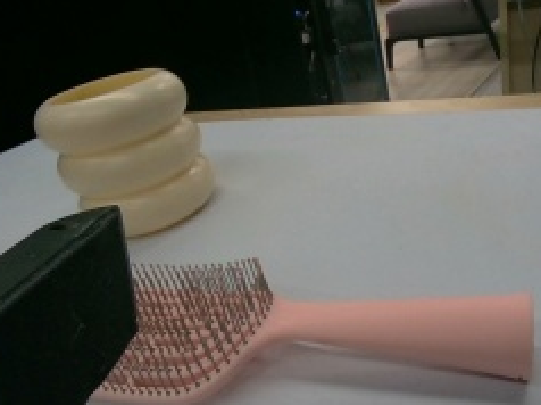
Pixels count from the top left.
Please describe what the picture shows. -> A pink hairbrush and a cream-coloured vessel shaped like stacked rings are on a pale tabletop, with a dark gripper finger at the lower left and part of a grey seat in the background.
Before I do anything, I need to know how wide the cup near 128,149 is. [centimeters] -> roughly 9.7 centimeters
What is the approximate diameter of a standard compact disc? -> A standard compact disc is approximately 12 centimetres in diameter.
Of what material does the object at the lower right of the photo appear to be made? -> Plastic
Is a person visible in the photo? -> No
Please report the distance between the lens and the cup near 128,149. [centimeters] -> About 32.4 centimeters.
